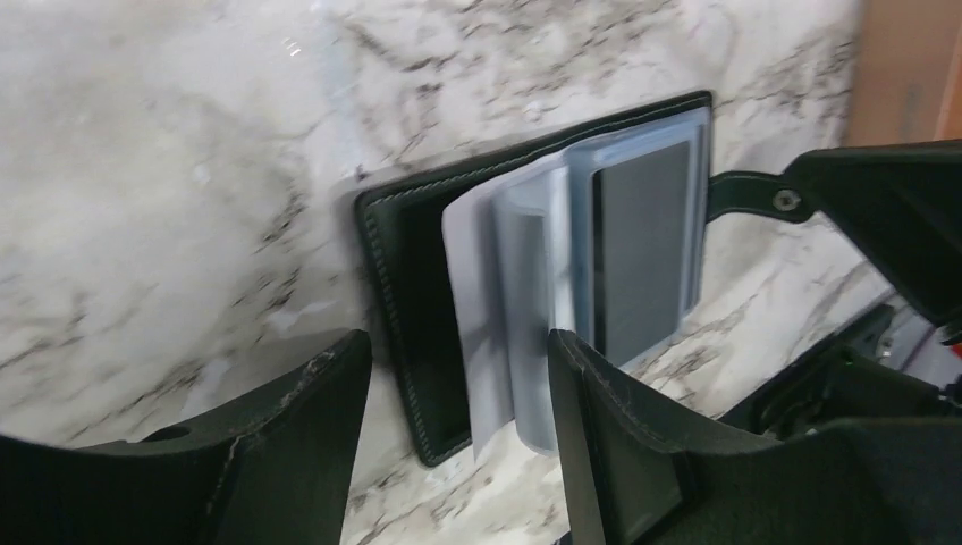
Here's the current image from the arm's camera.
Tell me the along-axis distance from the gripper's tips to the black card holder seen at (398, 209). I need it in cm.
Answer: 2.5 cm
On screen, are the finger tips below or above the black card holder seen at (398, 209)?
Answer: Below
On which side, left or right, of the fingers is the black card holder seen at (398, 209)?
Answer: Left
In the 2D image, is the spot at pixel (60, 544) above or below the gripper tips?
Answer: Below
